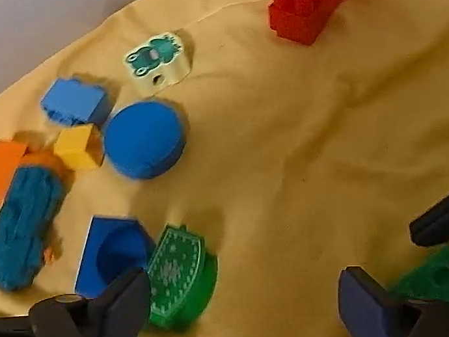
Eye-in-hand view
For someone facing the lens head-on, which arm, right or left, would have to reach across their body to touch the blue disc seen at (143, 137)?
left
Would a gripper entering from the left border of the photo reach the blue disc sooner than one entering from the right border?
yes
